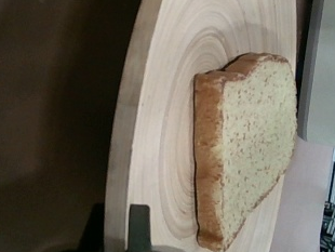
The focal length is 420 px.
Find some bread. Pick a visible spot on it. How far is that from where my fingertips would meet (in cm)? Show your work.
Where the fingertips would meet: at (119, 245), depth ~ 16.4 cm
Bread: at (245, 142), depth ~ 26.5 cm
Ahead = object depth - fingertip depth = 26.5 - 16.4 = 10.1 cm
Right of the fingertips ~ 7.3 cm
Down from the fingertips ~ -2.7 cm
Straight-line distance = sqrt(ahead**2 + right**2 + down**2) = sqrt(10.1**2 + 7.3**2 + (-2.7)**2) = 12.8 cm
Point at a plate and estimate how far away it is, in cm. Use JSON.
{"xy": [219, 17], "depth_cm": 24.8}
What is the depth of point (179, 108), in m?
0.23
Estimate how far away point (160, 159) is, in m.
0.21
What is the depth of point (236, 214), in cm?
26.2
